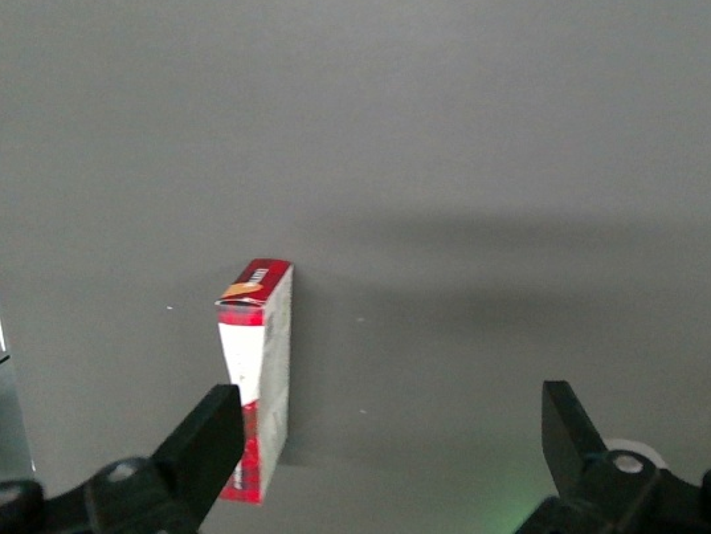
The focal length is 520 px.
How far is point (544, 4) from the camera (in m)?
0.450
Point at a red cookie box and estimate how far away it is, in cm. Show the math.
Location: (256, 378)
Edge pixels: (246, 502), (255, 260)
Size in the image = sqrt((255 - 246)^2 + (502 - 260)^2) = 242 px
True size: about 22.7 cm
Distance from the camera = focal length * true size / size in the image = 520 * 22.7 / 242 = 48.8 cm
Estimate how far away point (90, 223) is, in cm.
52.1
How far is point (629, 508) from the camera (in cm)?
9.0
